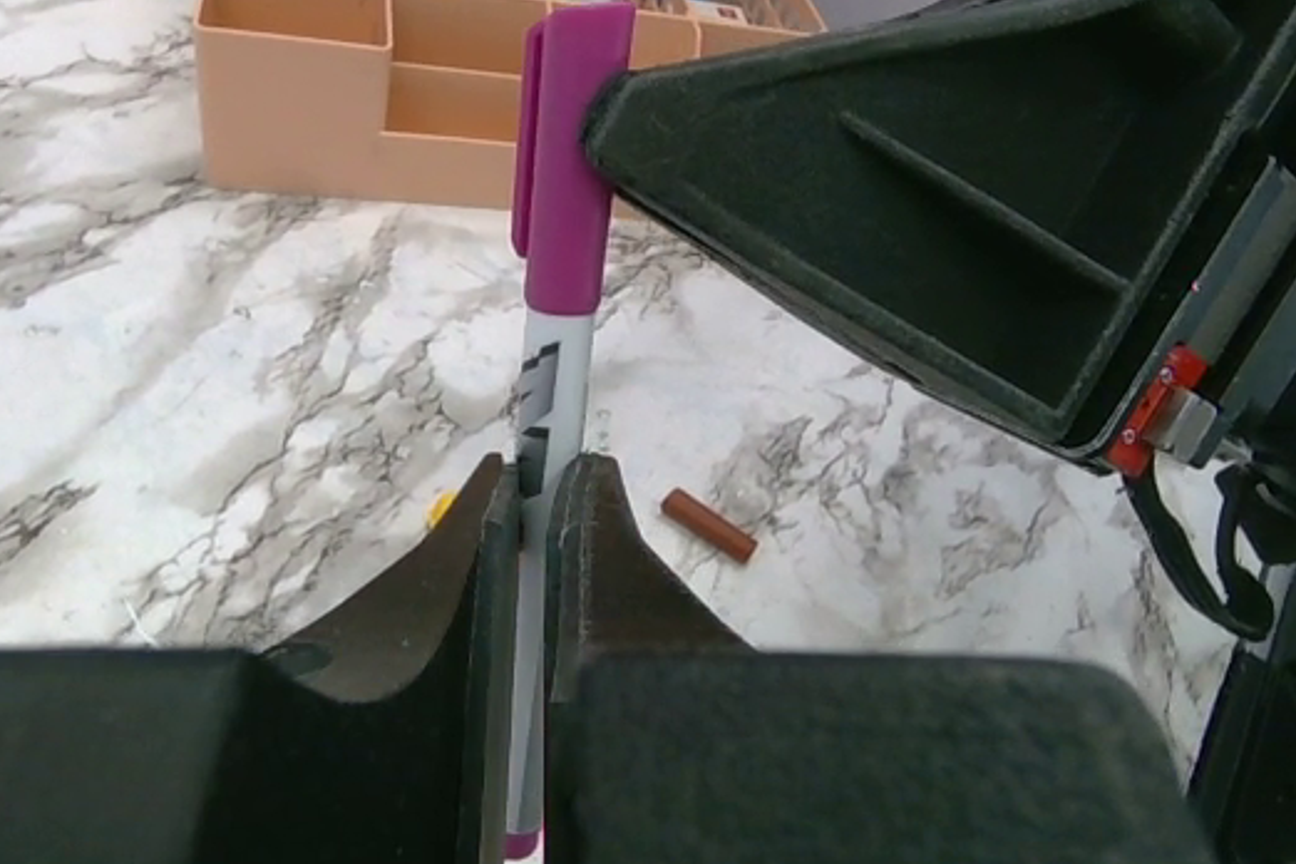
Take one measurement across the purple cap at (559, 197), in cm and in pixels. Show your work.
Physical span ≈ 4.1 cm
Edges: (545, 311), (583, 6)
Span in the image = sqrt((583 - 545)^2 + (311 - 6)^2) = 307 px
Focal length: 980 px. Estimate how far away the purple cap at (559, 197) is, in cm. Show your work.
Distance from the camera = focal length * physical span / span in the image = 980 * 4.1 / 307 = 13.1 cm
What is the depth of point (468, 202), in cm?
50.6
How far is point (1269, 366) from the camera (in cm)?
13.9
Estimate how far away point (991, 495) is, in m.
0.46
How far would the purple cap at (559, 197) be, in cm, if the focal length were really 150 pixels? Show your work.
Distance from the camera = focal length * physical span / span in the image = 150 * 4.1 / 307 = 2.0 cm
